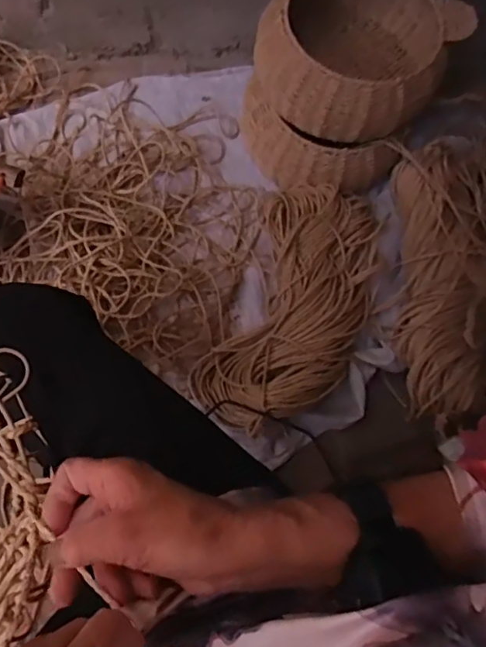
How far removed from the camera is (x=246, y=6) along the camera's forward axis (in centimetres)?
109.1

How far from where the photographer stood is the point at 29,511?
32.4 centimetres

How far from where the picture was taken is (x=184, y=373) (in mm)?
883

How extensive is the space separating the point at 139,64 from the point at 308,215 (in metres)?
0.540

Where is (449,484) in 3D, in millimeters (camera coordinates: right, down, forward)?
(122, 97, 349)

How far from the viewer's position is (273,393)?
2.692ft

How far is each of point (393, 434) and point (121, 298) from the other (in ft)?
1.658

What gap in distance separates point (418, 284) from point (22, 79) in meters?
0.894

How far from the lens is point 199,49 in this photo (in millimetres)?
1164

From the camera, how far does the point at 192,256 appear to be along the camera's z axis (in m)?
0.995

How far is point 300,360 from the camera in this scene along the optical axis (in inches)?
34.25

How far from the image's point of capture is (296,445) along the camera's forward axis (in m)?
0.867

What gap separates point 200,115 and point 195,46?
0.579 feet

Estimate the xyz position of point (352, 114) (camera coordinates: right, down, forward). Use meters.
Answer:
(0.175, -0.348, 0.909)

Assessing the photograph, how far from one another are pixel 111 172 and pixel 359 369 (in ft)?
1.915

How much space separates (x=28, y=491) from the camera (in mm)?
328

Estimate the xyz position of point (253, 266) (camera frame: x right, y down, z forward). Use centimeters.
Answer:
(1.4, -10.8, 100.0)

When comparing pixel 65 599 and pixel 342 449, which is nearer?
pixel 65 599

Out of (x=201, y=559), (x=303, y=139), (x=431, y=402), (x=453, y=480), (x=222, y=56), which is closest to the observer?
(x=201, y=559)

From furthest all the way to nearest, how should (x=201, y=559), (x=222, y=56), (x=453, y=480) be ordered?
(x=222, y=56) → (x=453, y=480) → (x=201, y=559)

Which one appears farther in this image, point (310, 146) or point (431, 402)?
point (310, 146)

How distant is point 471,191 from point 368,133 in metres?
0.229

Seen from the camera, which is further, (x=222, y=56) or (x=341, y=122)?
(x=222, y=56)
